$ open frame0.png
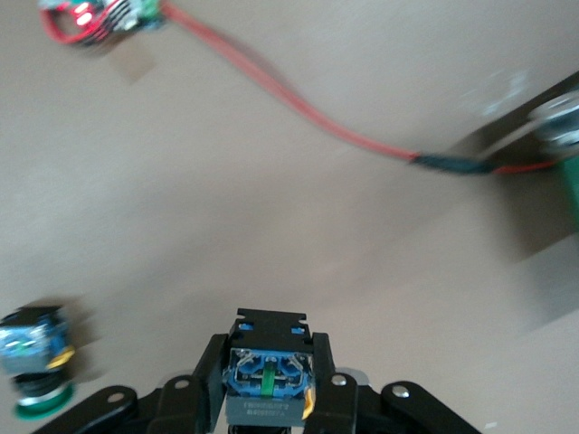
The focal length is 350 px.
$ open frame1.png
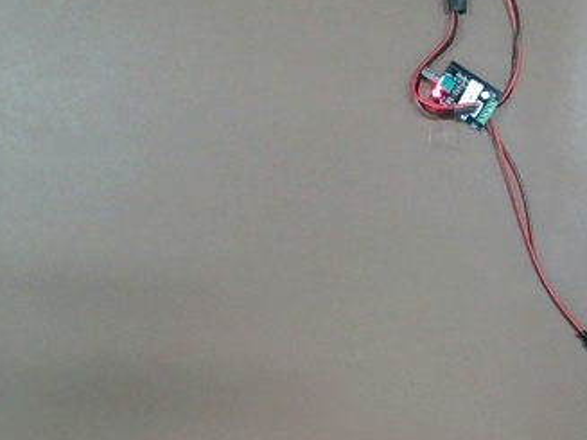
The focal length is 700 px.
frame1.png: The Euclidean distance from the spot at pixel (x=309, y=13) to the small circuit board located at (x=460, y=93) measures 13.4 centimetres.
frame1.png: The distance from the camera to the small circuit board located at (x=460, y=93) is 54.8 centimetres.
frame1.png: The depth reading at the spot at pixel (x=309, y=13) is 56.9 centimetres.
